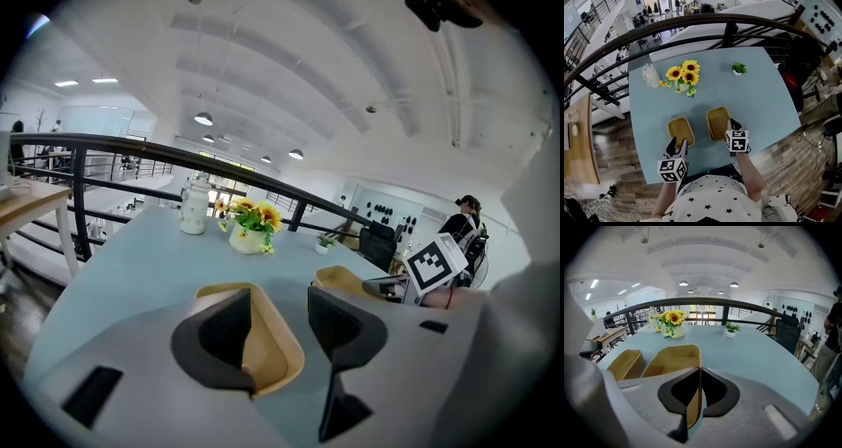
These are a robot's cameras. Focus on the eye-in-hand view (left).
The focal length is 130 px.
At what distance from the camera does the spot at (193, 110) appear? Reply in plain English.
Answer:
The spot at (193, 110) is at a depth of 133.2 inches.
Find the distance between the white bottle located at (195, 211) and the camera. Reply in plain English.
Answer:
The depth of the white bottle located at (195, 211) is 14.4 inches.
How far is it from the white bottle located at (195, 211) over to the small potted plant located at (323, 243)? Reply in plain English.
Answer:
Measured point to point, the white bottle located at (195, 211) and the small potted plant located at (323, 243) are 21.3 inches apart.
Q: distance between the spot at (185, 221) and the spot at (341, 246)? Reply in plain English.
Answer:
The vector from the spot at (185, 221) to the spot at (341, 246) has a length of 37.9 inches.
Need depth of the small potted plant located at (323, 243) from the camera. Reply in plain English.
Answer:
Seen from the camera, the small potted plant located at (323, 243) lies at a depth of 24.6 inches.
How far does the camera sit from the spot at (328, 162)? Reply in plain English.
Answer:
The spot at (328, 162) is at a depth of 180.3 inches.
